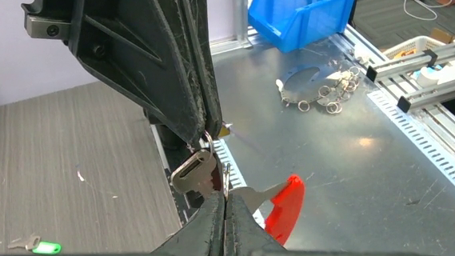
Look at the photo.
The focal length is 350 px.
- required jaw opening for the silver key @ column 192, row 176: 17 millimetres
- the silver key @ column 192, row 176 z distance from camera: 166 millimetres
